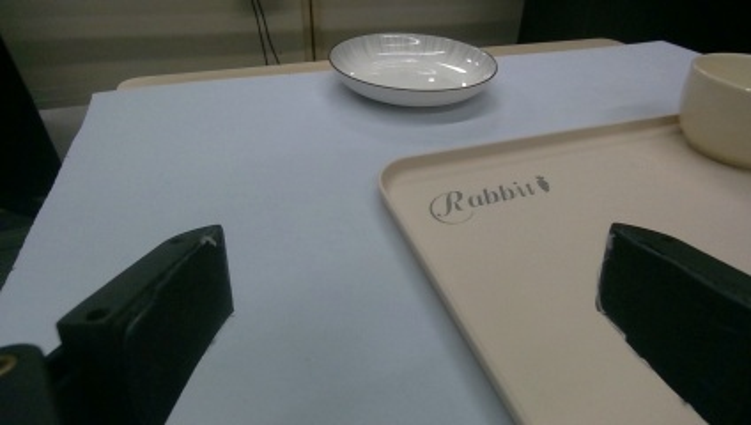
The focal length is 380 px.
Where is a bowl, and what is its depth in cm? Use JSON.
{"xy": [408, 69], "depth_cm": 45.2}
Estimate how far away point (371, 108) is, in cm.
38.2
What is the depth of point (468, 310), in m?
0.196
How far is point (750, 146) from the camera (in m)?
0.296
